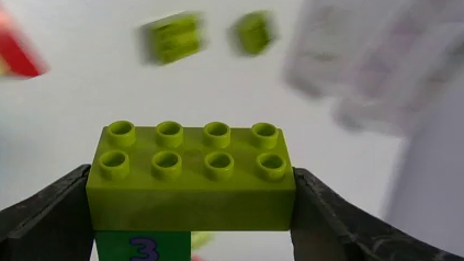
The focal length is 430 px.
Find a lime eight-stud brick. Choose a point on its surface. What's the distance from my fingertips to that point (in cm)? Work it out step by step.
Where the fingertips would meet: pixel (193, 176), depth ≈ 14.9 cm
Lime eight-stud brick: pixel (191, 179), depth ≈ 12.9 cm
Ahead = object depth - fingertip depth = 12.9 - 14.9 = -2.0 cm
Right of the fingertips ≈ 0.0 cm
Down from the fingertips ≈ -0.1 cm
Total distance = √(ahead² + right² + down²) = √((-2.0)² + 0.0² + (-0.1)²) = 2.0 cm
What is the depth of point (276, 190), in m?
0.13
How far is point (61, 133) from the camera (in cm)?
30.5
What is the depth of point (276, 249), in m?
0.56
